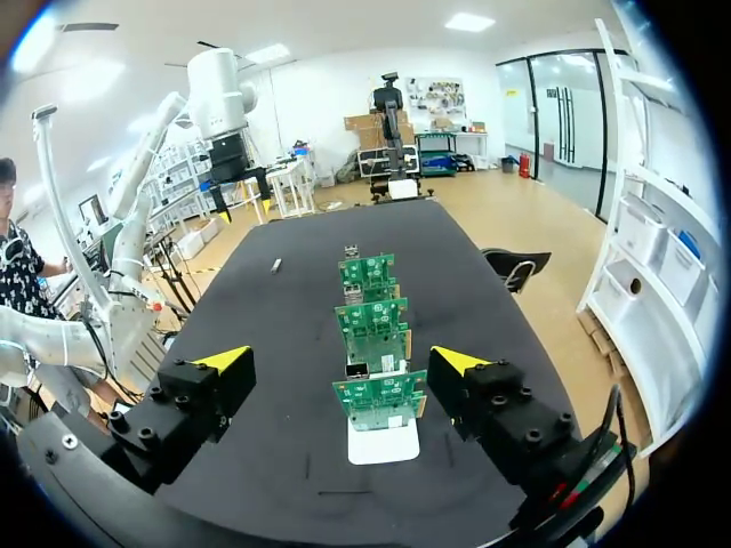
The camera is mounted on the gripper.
1. please estimate depth for pixel [167, 319]
Give it in cm. Round it.
170 cm.
2. Please tell me the depth of pixel [237, 378] as seen from the camera. Give it in cm. Round it.
8 cm.
3. If you measured straight from pixel [237, 378] to pixel [167, 319] with a ruler, what would you get, in cm? Round it.
233 cm.
4. I need to know if pixel [524, 158] is closer than 130 cm to the camera. (Y/N)
N.
5. depth from camera for pixel [298, 85]
Give it in cm. Round it.
277 cm.
6. Less than 31 cm from the camera: is that where pixel [262, 178] is? (Y/N)
N.
7. is pixel [540, 207] further away than 100 cm from cam
(Y/N)
Y.
8. How far is it from pixel [524, 158] over to pixel [262, 178], in cm? Round it.
423 cm.
